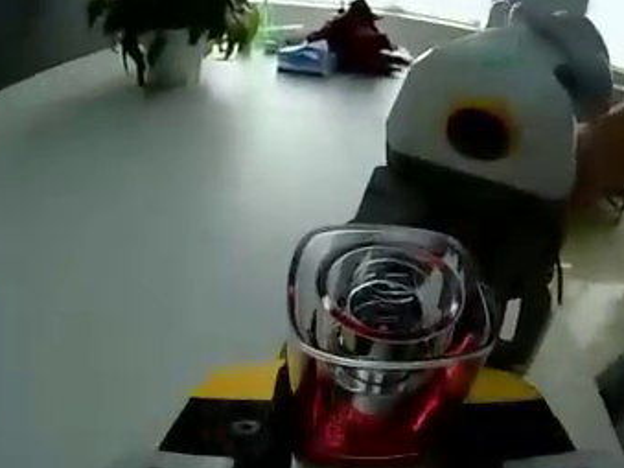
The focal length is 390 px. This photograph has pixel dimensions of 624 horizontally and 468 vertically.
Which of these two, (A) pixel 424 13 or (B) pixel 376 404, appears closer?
(B) pixel 376 404

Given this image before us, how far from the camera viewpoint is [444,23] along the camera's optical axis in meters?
1.86

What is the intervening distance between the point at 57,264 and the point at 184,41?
1.877ft

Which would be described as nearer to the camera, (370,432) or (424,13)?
(370,432)

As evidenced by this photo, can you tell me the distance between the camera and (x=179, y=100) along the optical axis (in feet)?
2.29

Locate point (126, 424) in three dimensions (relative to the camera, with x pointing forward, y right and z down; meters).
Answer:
(0.197, -0.116, 0.117)

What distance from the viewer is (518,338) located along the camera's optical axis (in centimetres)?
13.3

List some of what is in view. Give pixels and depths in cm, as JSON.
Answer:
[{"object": "white table", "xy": [102, 245], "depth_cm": 33.0}, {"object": "bottle", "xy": [376, 354], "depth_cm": 8.0}]

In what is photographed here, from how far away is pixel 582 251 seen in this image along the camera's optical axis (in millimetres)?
1682

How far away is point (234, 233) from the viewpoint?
0.36m

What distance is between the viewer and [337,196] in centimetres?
43.3

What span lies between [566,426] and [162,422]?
255 millimetres

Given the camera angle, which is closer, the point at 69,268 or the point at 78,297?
the point at 78,297

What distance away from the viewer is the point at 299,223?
386 millimetres

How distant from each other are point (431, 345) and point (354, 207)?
34.4cm

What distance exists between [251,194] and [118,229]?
150 mm

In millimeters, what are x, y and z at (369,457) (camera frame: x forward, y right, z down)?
(85, 12, 56)

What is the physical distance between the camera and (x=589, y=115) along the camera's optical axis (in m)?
0.12
